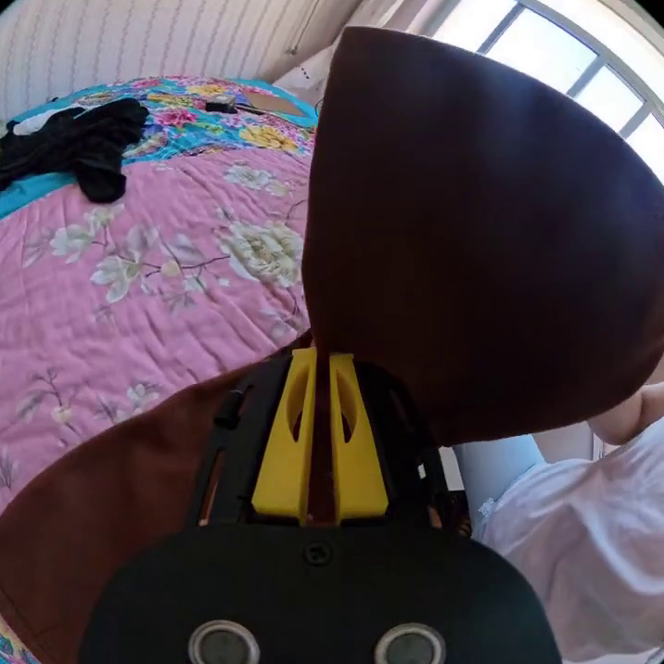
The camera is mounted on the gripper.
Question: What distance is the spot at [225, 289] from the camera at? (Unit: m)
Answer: About 0.463 meters.

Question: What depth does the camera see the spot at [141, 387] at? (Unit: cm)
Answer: Roughly 30.2 centimeters from the viewpoint.

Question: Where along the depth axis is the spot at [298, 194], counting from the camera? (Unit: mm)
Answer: The depth is 711 millimeters.

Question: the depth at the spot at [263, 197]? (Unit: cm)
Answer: Roughly 63.9 centimeters.

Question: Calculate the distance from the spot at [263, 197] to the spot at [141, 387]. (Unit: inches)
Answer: Looks like 22.0 inches.

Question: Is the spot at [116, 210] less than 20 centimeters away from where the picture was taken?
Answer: nope

